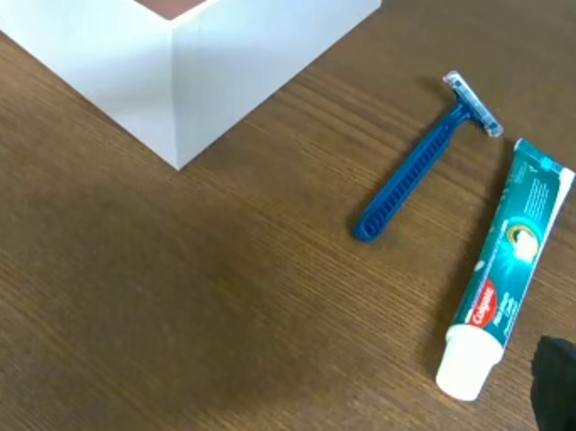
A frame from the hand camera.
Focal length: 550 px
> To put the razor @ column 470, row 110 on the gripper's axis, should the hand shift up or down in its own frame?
down
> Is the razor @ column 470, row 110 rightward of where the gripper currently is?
Yes
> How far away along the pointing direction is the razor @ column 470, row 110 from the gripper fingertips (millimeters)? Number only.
221
